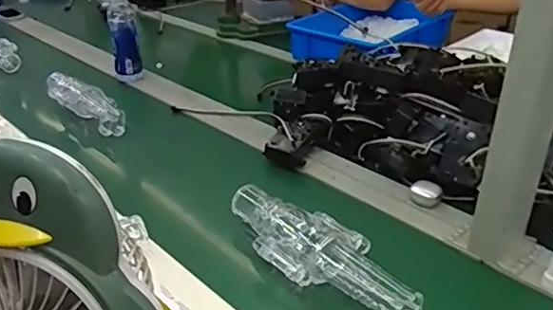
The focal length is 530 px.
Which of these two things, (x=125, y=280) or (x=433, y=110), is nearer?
(x=125, y=280)

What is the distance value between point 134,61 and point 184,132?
0.900 feet

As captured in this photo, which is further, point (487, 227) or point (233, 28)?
point (233, 28)

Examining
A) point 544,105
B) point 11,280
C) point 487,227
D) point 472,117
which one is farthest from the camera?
point 472,117

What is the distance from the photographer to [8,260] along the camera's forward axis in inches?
16.71

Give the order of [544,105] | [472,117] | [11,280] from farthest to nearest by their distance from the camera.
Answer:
[472,117] > [544,105] > [11,280]

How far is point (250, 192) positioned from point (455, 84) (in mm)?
375

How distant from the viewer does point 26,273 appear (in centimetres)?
42.9

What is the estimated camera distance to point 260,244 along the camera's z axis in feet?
2.34

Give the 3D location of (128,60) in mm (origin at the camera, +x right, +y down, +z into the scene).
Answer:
(-365, -235, 1272)

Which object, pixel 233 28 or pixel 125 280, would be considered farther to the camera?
pixel 233 28

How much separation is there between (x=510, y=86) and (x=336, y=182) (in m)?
0.34

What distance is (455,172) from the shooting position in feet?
2.86

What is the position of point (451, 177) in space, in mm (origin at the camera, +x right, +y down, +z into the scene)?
(263, 33, 863)

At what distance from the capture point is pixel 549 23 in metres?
0.60

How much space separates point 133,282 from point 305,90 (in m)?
0.65

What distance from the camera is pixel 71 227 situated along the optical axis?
423mm

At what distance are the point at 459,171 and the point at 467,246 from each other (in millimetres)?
147

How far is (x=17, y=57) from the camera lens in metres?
1.40

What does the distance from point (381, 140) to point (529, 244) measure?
26.9cm

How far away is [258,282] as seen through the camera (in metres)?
0.78

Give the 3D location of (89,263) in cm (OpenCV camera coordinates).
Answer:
(-15.6, 9.0, 43.3)

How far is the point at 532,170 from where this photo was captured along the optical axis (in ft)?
2.35
